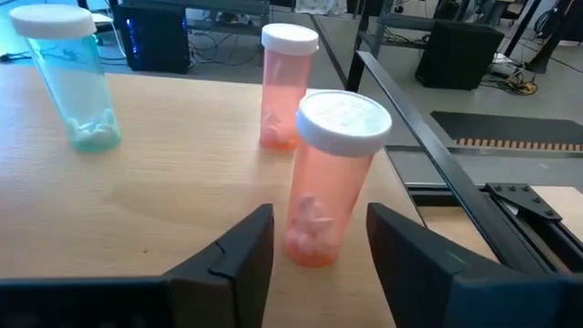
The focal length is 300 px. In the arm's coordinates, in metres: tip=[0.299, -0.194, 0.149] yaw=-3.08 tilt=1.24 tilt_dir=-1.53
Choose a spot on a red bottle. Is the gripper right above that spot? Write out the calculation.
Red bottle: pixel (330, 178)
Spot straight below the gripper: (325, 214)
Gap right in the image ~ -0.004 m
Gap up in the image ~ -0.009 m (measured in the arm's xy plane; from this camera angle, the point appears above the landing spot)
Image right, in the arm's axes = (cos(yaw), sin(yaw)) = (cos(-3.08), sin(-3.08)) = (-0.998, -0.062)
Image up, in the arm's axes = (-sin(yaw), cos(yaw)) = (0.062, -0.998)
Move = gap right * image right + gap up * image up = -0.004 * (-0.998, -0.062) + (-0.009) * (0.062, -0.998) = (0.003, 0.009) m
New position = tip + move = (0.299, -0.194) + (0.003, 0.009) = (0.302, -0.185) m
Length of the move = sqrt(0.003**2 + 0.009**2) = 0.009 m
Lined up (within 0.02 m)? 0.009 < 0.02, so yes
